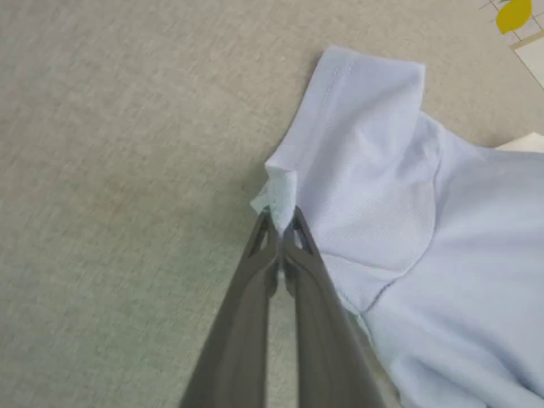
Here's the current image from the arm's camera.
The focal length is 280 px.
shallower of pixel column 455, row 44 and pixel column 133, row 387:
pixel column 133, row 387
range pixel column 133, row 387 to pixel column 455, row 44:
312 mm
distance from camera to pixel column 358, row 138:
145 mm
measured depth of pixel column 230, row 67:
141 mm
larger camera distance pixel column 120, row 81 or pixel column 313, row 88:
pixel column 313, row 88
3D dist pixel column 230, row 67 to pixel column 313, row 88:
47 mm
